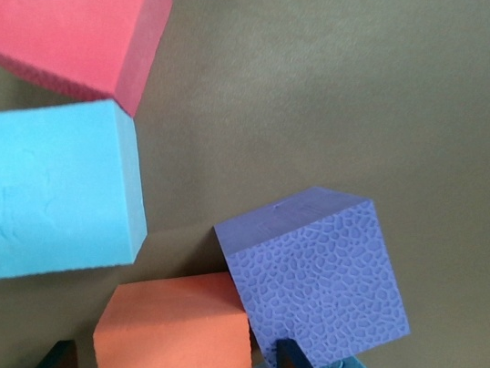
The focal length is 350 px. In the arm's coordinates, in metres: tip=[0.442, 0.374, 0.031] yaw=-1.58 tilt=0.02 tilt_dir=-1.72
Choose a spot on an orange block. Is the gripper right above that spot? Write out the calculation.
Orange block: pixel (175, 353)
Where the gripper would land: (177, 345)
Gap right in the picture ≈ 0.000 m
Gap up in the picture ≈ 0.007 m (measured in the arm's xy plane; from this camera angle, the point appears below the landing spot)
Picture right, in the arm's axes = (cos(yaw), sin(yaw)) = (cos(-1.58), sin(-1.58)) = (-0.009, -1.000)
Picture up, in the arm's axes = (-sin(yaw), cos(yaw)) = (1.000, -0.009)
Move = gap right × picture right + gap up × picture up = 0.000 × (-0.009, -1.000) + 0.007 × (1.000, -0.009) = (0.007, 0.000) m
New position = tip + move = (0.442, 0.374) + (0.007, 0.000) = (0.449, 0.374) m
Distance to move = √(0.007² + 0.000²) = 0.007 m
Lined up (within 0.02 m)? 0.007 < 0.02, so yes
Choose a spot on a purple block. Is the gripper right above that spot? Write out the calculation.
Purple block: pixel (318, 270)
Where the gripper would land: (177, 345)
Gap right in the picture ≈ 0.057 m
Gap up in the picture ≈ 0.041 m
Picture right, in the arm's axes = (cos(yaw), sin(yaw)) = (cos(-1.58), sin(-1.58)) = (-0.009, -1.000)
Picture up, in the arm's axes = (-sin(yaw), cos(yaw)) = (1.000, -0.009)
Move = gap right × picture right + gap up × picture up = 0.057 × (-0.009, -1.000) + 0.041 × (1.000, -0.009) = (0.040, -0.057) m
New position = tip + move = (0.442, 0.374) + (0.040, -0.057) = (0.482, 0.317) m
Distance to move = √(0.040² + (-0.057)²) = 0.070 m
Lined up (within 0.02 m)? 0.070 ≥ 0.02, so no
